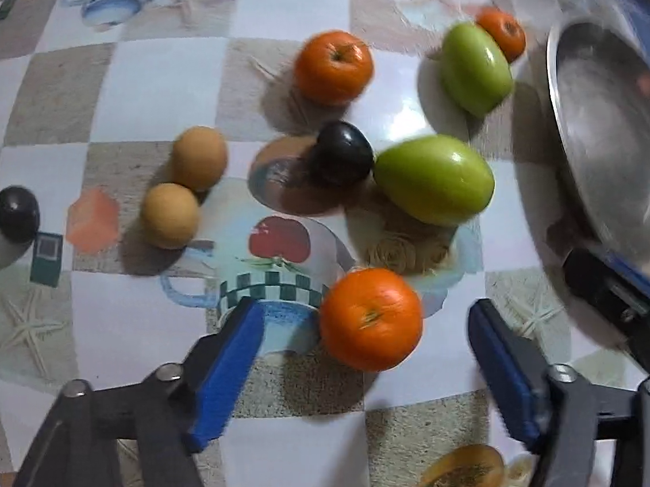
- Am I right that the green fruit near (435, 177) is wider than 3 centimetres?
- yes
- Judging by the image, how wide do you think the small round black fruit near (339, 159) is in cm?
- 2.6 centimetres
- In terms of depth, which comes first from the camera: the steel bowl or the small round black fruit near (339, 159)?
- the small round black fruit
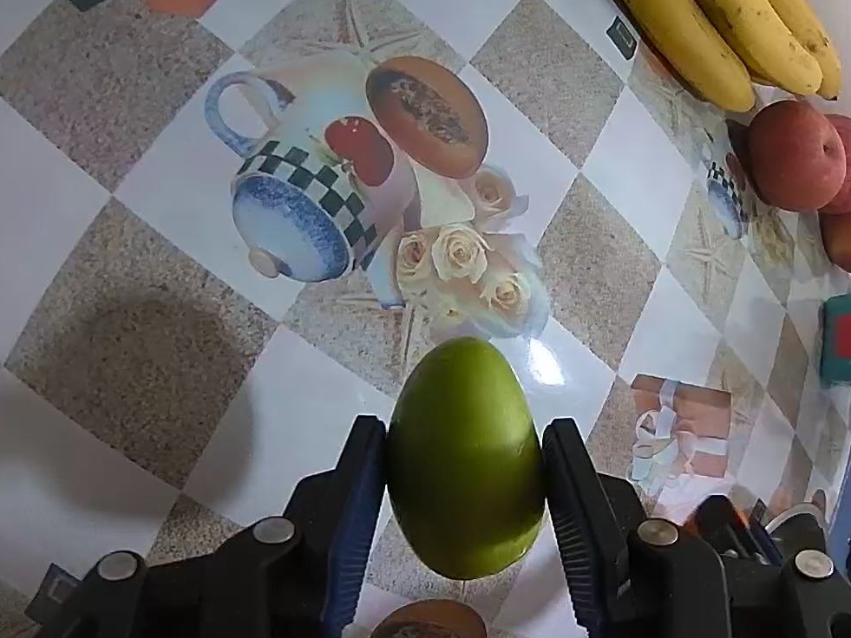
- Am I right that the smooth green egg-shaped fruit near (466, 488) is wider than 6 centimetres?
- no
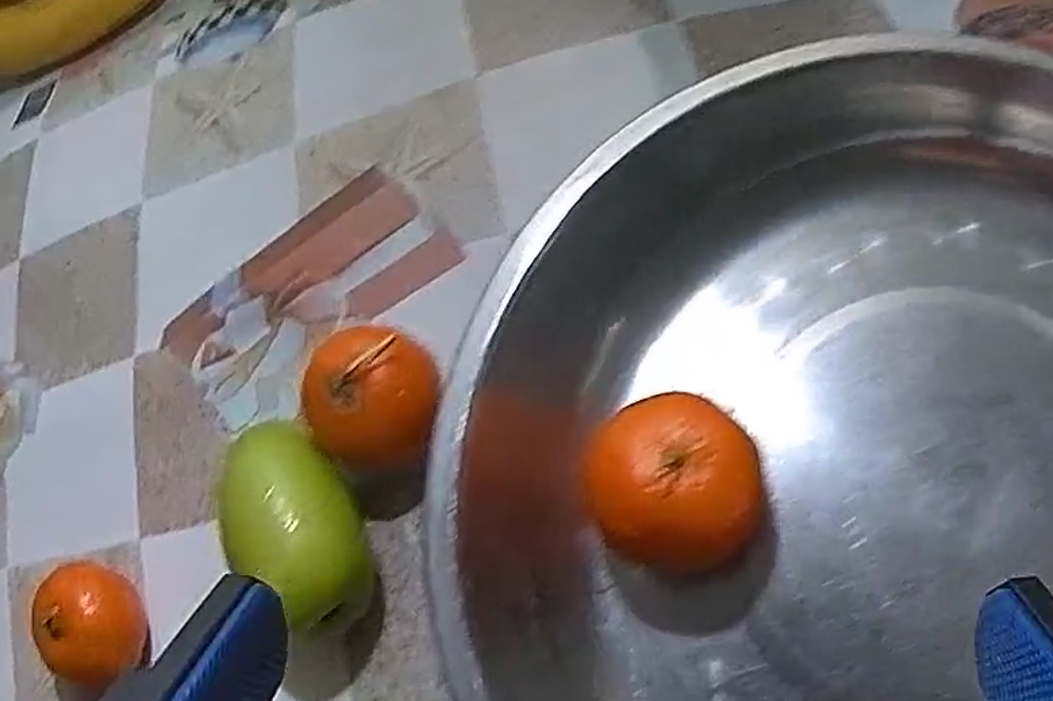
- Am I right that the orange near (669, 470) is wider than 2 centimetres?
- yes
